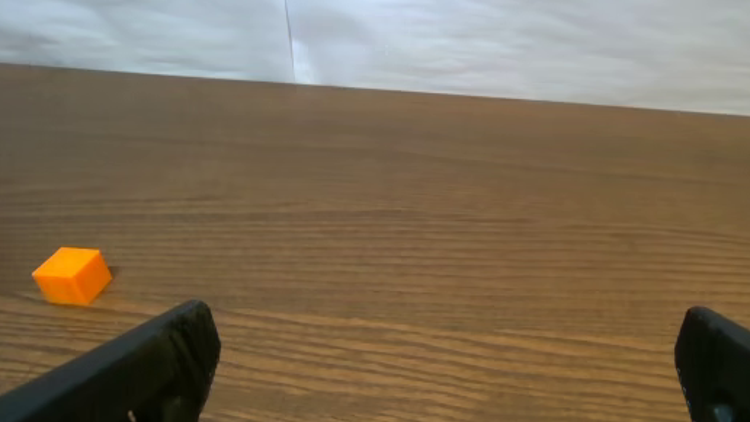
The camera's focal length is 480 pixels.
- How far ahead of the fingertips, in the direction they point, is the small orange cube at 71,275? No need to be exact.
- 0.16m
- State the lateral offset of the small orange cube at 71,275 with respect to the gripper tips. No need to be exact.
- left: 0.24m
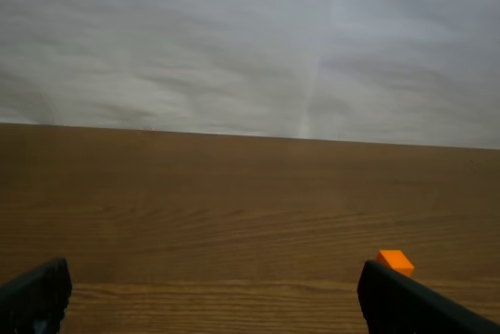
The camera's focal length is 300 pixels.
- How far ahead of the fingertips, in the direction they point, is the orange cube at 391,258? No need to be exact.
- 0.19m
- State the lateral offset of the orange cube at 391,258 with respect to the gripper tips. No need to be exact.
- right: 0.19m
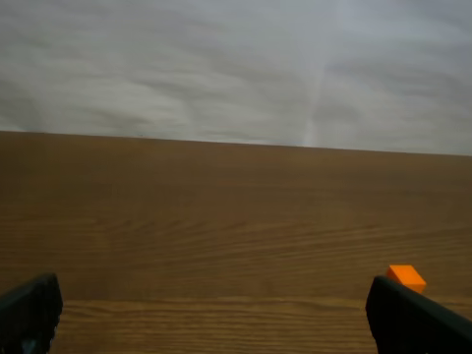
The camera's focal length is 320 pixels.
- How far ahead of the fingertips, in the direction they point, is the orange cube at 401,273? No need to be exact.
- 0.19m
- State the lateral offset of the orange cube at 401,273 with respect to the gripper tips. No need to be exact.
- right: 0.19m
